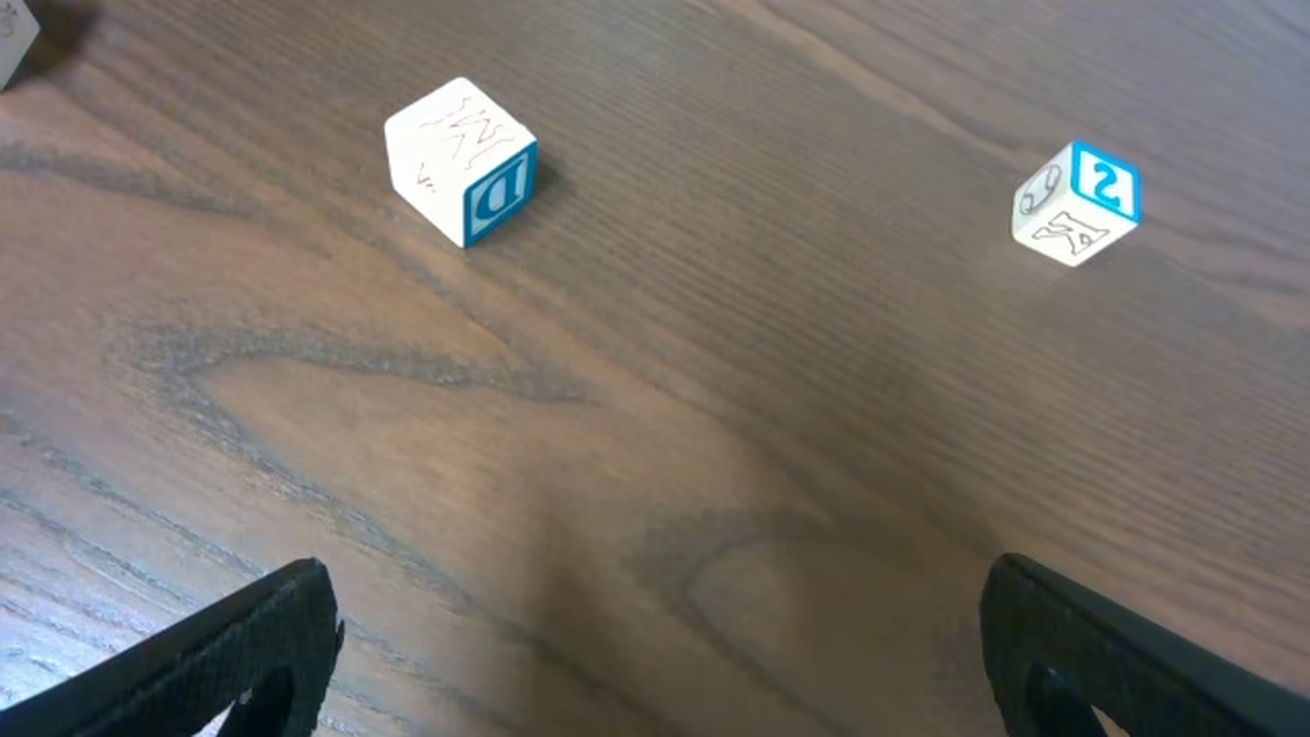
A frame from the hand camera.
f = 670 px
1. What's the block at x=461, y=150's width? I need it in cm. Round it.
About 4 cm.
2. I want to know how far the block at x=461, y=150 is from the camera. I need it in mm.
About 177 mm.
